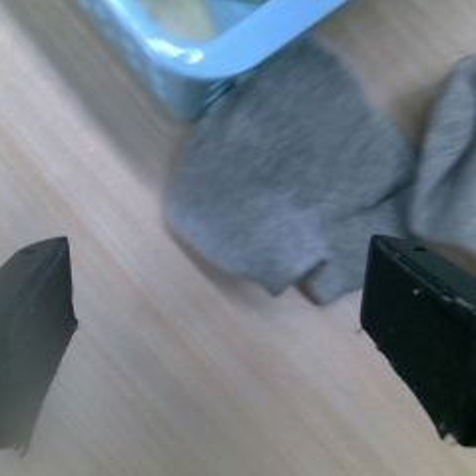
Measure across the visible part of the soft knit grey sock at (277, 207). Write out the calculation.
True size: about 8.4 cm
Edge pixels: (223, 266), (369, 108)
Size in the image = sqrt((369 - 223)^2 + (266 - 108)^2) = 215 px
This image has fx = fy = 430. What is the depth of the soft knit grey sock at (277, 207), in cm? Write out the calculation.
Depth = focal length * true size / size in the image = 430 * 8.4 / 215 = 16.8 cm
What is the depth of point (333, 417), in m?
0.181
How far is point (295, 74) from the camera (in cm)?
17.6
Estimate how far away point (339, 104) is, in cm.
17.3
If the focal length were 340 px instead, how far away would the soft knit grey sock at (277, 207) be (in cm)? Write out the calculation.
Depth = focal length * true size / size in the image = 340 * 8.4 / 215 = 13.3 cm
